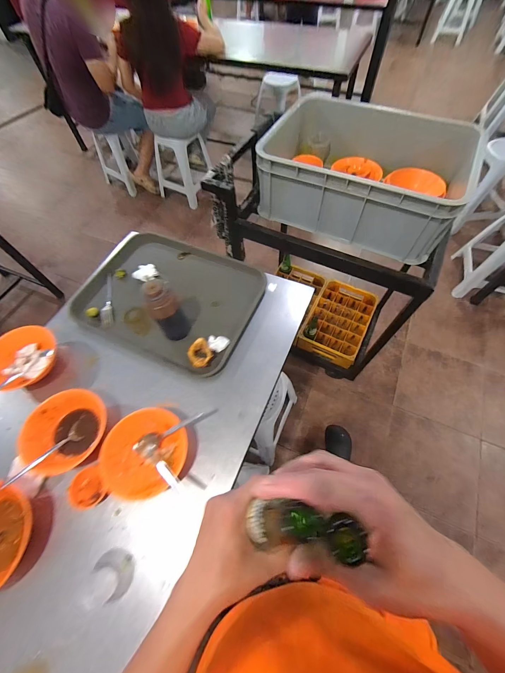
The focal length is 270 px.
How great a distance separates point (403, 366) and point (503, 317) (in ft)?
2.584

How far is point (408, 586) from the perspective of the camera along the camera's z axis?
172 millimetres

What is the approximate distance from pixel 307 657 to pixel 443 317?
6.134 ft

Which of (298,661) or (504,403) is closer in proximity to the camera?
(298,661)

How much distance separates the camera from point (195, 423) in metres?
0.565

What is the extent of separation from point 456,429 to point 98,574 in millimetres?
1567

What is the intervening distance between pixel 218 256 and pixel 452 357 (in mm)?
1468

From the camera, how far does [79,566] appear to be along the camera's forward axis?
1.512 ft

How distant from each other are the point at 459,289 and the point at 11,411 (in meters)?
2.191

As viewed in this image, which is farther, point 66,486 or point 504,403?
point 504,403

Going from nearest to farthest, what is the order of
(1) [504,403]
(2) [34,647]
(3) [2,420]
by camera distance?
(2) [34,647]
(3) [2,420]
(1) [504,403]

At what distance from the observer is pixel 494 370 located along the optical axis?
4.860 ft

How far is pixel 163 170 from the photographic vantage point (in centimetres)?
233.5

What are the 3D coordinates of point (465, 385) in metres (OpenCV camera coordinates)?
(1.165, 0.266, 1.453)

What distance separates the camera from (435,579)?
17.2 cm

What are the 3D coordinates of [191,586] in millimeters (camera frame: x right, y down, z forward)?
(-59, 241, 257)

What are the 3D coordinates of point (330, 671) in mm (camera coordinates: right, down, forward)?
(61, 262, 208)

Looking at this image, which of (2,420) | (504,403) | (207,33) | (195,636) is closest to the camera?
(195,636)

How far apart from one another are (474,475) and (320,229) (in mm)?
1364

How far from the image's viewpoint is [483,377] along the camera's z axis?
4.849 feet

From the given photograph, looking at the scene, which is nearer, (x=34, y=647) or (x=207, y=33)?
(x=34, y=647)

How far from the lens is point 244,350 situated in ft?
2.085

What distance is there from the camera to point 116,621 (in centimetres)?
42.4
